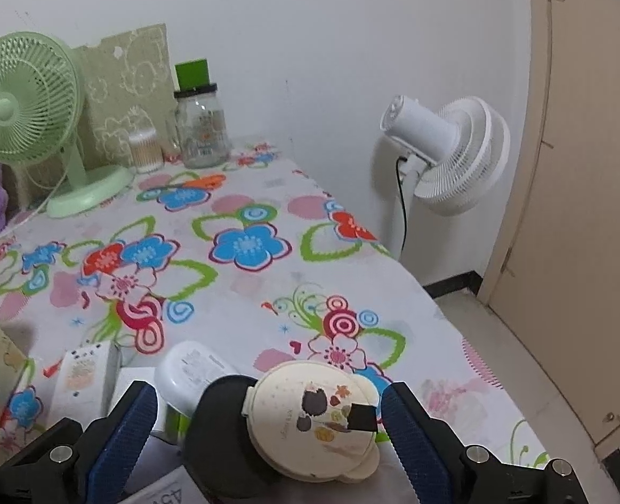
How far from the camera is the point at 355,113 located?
0.727 m

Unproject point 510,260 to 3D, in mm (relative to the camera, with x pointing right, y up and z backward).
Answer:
(775, -3, -1097)

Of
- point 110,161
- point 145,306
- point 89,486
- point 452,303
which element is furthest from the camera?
point 452,303

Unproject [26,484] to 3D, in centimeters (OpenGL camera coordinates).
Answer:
(-6.6, -5.3, -4.0)

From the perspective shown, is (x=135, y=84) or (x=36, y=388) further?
(x=135, y=84)

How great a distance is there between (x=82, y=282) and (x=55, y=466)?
0.959 ft

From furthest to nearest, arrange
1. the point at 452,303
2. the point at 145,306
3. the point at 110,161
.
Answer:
the point at 452,303
the point at 110,161
the point at 145,306

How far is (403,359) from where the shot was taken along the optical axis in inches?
8.41

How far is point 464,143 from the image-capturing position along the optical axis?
596mm

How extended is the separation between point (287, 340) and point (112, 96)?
58.7cm

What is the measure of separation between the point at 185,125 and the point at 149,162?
0.381 ft

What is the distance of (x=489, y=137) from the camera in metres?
0.539

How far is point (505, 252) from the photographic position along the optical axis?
111.6 cm

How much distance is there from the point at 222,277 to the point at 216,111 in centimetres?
33.1

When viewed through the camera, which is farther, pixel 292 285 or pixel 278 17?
pixel 278 17

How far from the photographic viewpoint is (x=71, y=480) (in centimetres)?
4.8

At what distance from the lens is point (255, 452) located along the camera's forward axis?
142mm

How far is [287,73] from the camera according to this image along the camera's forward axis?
0.622 m

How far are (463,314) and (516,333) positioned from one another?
251 mm

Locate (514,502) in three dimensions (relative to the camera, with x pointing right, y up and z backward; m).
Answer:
(0.055, -0.058, -0.052)

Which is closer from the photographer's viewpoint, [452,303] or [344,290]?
[344,290]

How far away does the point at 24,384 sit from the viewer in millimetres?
175

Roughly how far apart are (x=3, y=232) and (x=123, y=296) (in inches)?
16.64
